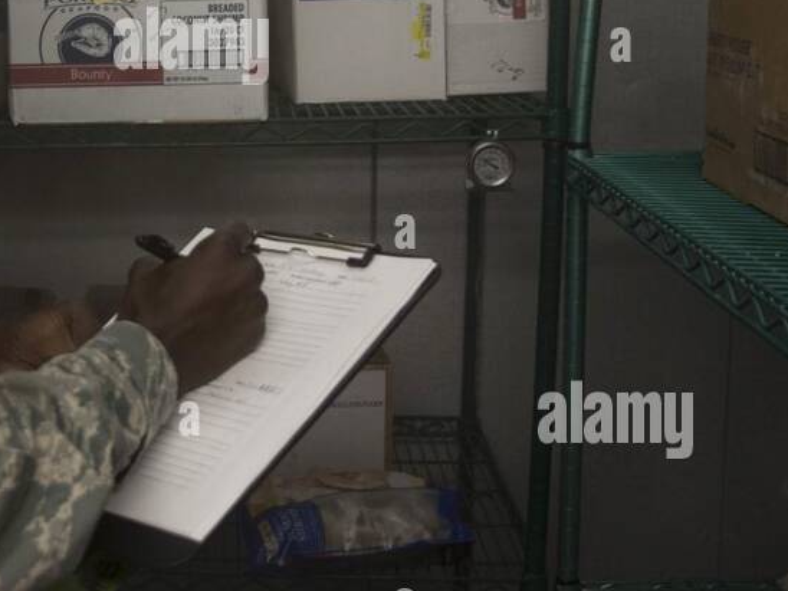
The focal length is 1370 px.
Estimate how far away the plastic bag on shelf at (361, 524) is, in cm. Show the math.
Endpoints: (252, 539), (462, 511)
Real size ≈ 31.9 cm
Size in the image = sqrt((462 - 252)^2 + (539 - 511)^2) = 212 px
Depth = focal length * real size / size in the image = 1370 * 31.9 / 212 = 206.1 cm
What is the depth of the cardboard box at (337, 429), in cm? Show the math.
Endpoints: (384, 357), (279, 477)
Real size ≈ 25.7 cm
Size in the image = sqrt((384 - 279)^2 + (477 - 357)^2) = 159 px
Depth = focal length * real size / size in the image = 1370 * 25.7 / 159 = 221.4 cm
